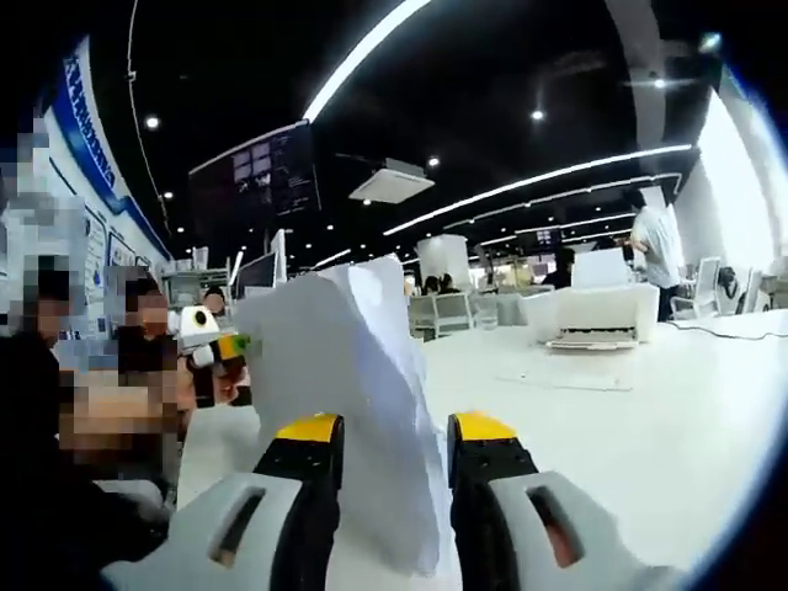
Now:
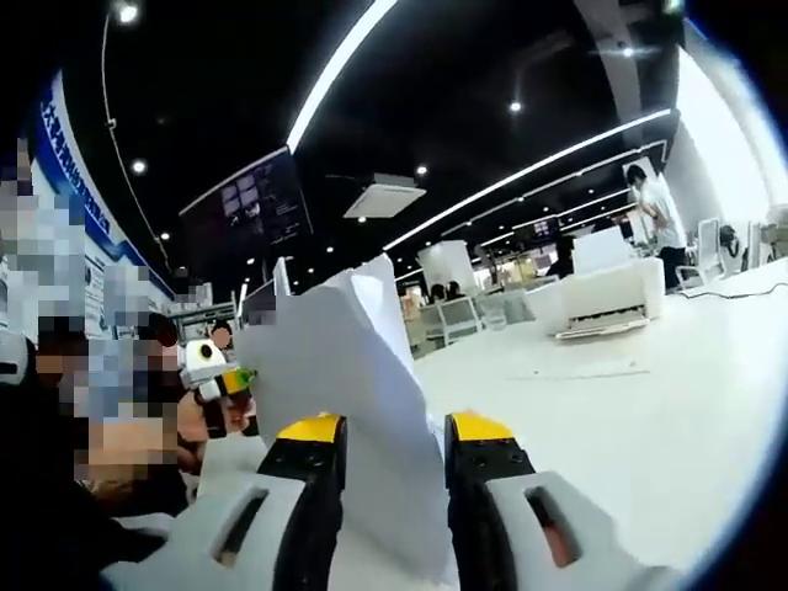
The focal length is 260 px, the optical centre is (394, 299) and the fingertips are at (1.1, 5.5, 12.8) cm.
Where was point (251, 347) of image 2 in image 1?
[252, 316]
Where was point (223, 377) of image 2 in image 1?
[218, 342]
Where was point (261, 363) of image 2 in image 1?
[262, 331]
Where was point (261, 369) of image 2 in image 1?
[262, 336]
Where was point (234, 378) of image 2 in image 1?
[230, 344]
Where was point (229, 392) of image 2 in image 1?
[223, 358]
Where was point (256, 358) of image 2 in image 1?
[256, 326]
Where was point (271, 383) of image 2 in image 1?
[271, 355]
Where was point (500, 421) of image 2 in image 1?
[503, 422]
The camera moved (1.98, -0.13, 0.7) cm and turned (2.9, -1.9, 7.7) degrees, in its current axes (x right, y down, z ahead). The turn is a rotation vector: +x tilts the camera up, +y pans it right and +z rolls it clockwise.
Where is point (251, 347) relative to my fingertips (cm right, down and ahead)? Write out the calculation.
Same point in image 1: (252, 316)
Lens distortion: too large to triangulate
Depth ≈ 25.2 cm
Right of the camera ≈ -15.7 cm
Down from the camera ≈ 5.4 cm
Offset = (right, down, depth) - fingertips = (-15.7, 5.4, 25.2) - (1.1, 5.5, 12.8) = (-16.8, -0.1, 12.4) cm
Would the fingertips close on that exact spot? no
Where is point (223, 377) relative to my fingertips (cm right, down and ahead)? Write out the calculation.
Same point in image 1: (218, 342)
Lens distortion: too large to triangulate
Depth ≈ 25.2 cm
Right of the camera ≈ -20.5 cm
Down from the camera ≈ 9.4 cm
Offset = (right, down, depth) - fingertips = (-20.5, 9.4, 25.2) - (1.1, 5.5, 12.8) = (-21.6, 3.9, 12.4) cm
Would the fingertips close on that exact spot? no
